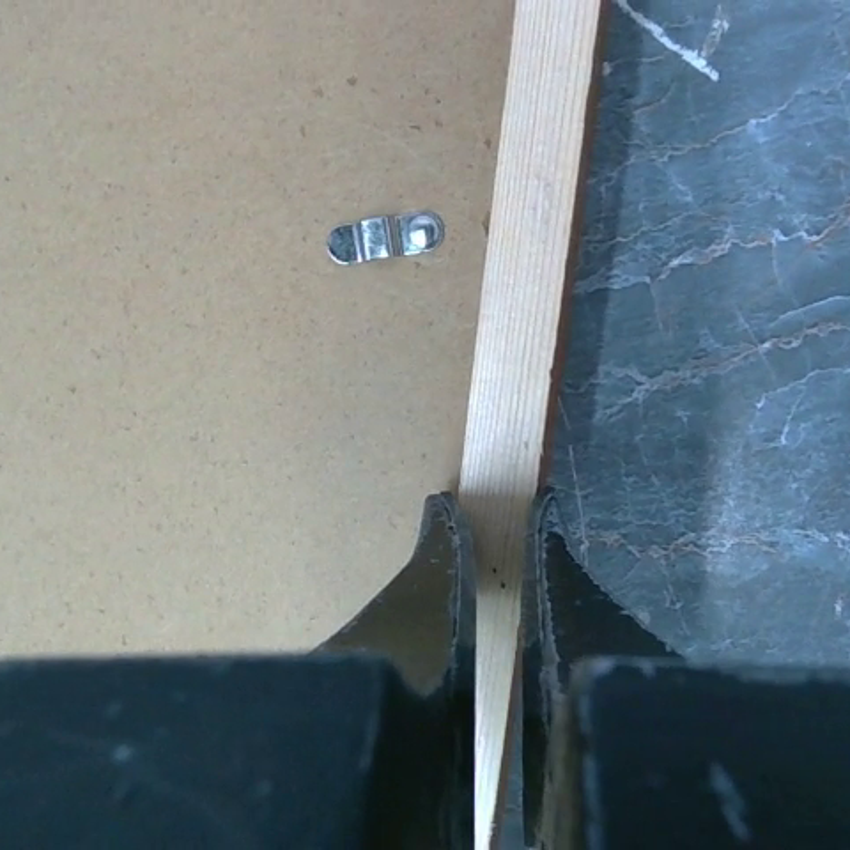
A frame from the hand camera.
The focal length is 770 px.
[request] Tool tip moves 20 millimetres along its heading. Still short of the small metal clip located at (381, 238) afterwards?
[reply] Yes
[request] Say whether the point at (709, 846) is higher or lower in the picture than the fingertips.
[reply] Lower
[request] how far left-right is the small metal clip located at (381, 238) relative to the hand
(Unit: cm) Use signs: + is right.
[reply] -2.3
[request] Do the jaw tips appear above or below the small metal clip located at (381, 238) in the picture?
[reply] Below
